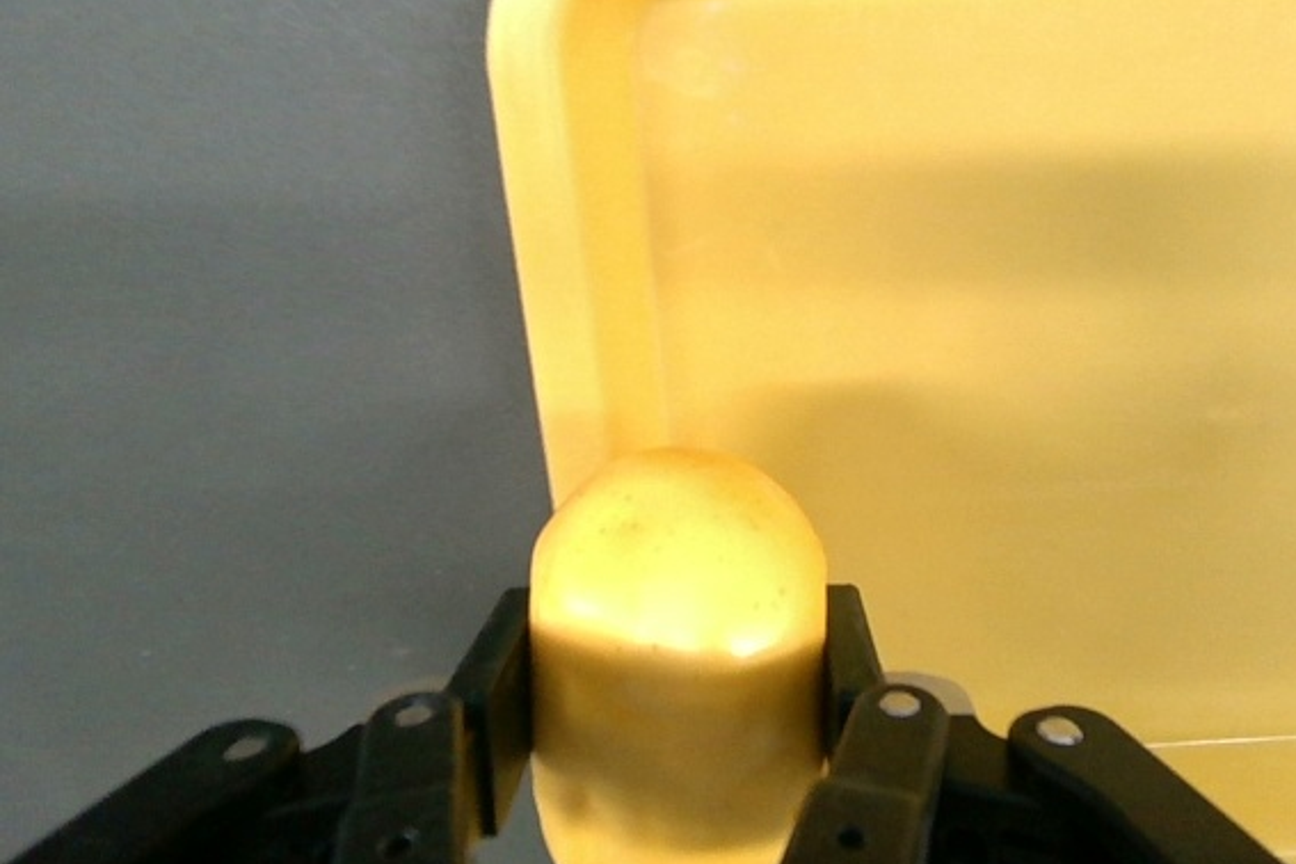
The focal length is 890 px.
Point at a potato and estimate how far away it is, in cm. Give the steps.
Location: (680, 613)
Endpoints: (533, 662), (821, 662)
Apparent size = 821 − 533 = 288 px
Real size ≈ 4.6 cm
Depth = focal length × real size / apparent size = 890 × 4.6 / 288 = 14.2 cm
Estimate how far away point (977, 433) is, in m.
0.220
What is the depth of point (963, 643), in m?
0.240
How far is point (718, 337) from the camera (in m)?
0.211
